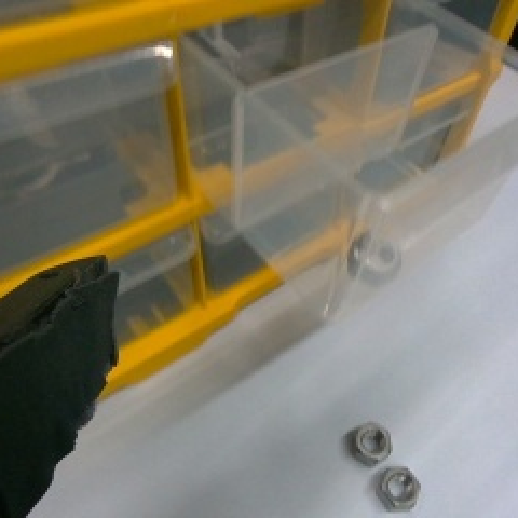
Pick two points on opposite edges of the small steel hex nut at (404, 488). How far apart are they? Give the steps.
Actual size ≈ 2.4 cm
Edge pixels: (378, 488), (419, 488)
Size in pixels = 419 − 378 = 41 px
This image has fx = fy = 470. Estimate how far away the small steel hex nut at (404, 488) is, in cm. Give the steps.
Depth = focal length × actual size ÷ size in pixels = 470 × 2.4 ÷ 41 = 27.5 cm
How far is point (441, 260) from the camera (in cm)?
38.2
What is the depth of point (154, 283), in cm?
25.9
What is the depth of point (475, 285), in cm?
36.8
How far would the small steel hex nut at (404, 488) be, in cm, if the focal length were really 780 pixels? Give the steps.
Depth = focal length × actual size ÷ size in pixels = 780 × 2.4 ÷ 41 = 45.7 cm
